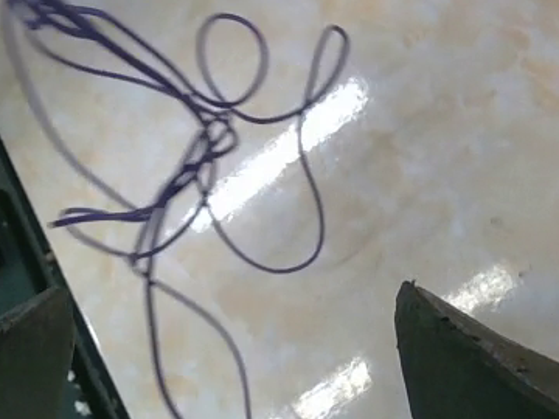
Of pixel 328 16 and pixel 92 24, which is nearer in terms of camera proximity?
pixel 328 16

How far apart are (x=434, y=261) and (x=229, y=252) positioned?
0.317 feet

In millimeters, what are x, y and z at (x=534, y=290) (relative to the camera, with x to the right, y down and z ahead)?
(100, 32, 242)

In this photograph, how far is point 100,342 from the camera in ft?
1.03

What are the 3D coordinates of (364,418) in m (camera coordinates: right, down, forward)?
(0.036, 0.089, 0.259)

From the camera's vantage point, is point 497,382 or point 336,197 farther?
point 336,197

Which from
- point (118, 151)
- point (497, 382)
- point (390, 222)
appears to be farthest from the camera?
point (118, 151)

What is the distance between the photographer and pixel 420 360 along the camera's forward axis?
13.2 cm

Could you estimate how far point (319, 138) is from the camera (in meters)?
0.29

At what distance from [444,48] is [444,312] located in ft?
0.58

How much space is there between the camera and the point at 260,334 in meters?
0.28

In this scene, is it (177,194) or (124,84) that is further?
(124,84)

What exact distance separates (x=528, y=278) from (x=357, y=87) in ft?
0.37

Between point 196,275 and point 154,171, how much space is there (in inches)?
2.42

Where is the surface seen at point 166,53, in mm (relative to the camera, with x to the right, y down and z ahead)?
(-61, -85, 329)

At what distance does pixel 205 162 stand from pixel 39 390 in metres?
0.20

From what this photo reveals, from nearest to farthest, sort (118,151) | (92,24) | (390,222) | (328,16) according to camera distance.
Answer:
(390,222)
(328,16)
(118,151)
(92,24)

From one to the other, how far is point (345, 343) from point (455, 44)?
0.14m

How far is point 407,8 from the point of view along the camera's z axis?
281mm

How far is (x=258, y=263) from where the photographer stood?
11.36 inches

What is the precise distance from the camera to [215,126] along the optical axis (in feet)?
1.02

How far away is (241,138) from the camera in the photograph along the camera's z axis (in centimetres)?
30.3

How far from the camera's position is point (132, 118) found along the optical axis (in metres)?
0.33
